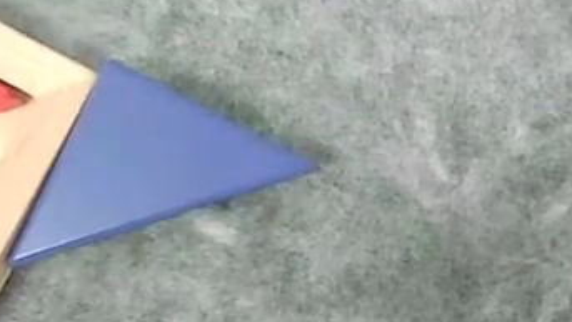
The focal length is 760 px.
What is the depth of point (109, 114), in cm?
16.2
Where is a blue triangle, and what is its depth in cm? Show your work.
Location: (149, 166)
Edges: (114, 61), (164, 218)
Apparent span = √((164 − 114)² + (218 − 61)²) = 165 px
Actual span ≈ 3.5 cm
Depth = focal length × actual span / apparent span = 760 × 3.5 / 165 = 16.1 cm
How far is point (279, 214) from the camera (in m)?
0.17
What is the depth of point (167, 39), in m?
0.17
